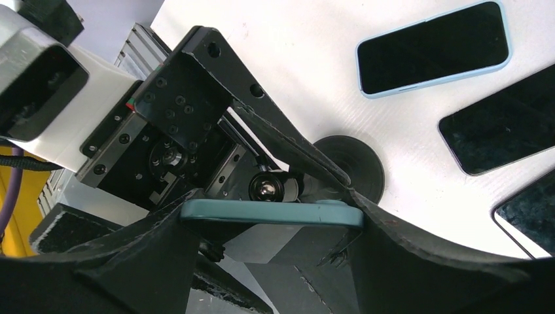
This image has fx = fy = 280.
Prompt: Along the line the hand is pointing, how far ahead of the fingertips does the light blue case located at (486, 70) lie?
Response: 18 cm

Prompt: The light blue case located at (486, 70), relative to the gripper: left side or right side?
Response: right

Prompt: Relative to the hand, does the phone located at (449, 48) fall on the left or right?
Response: right

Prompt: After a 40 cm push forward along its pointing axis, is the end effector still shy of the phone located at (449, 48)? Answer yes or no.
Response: no

